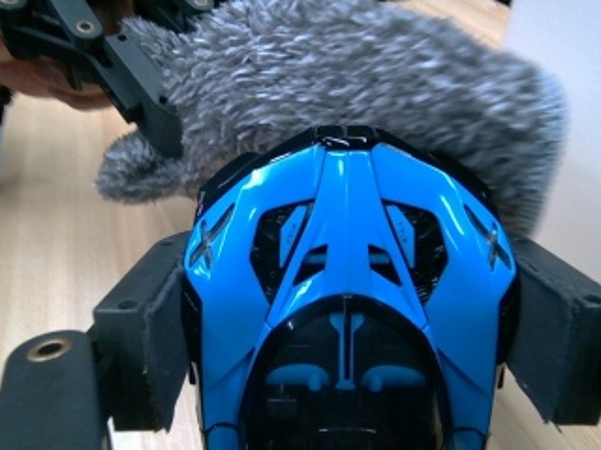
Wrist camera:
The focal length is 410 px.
* **distance between the spot at pixel 30,239 and the spot at pixel 292,407 (centimeters):** 26.4
* **nearer of the spot at pixel 79,194 and the spot at pixel 440,246:** spot at pixel 440,246
* **camera range to the spot at pixel 436,291 (centimeters):** 7.4
* **camera distance difference the spot at pixel 30,239 vs the spot at pixel 331,312 (centimeters):** 19.7
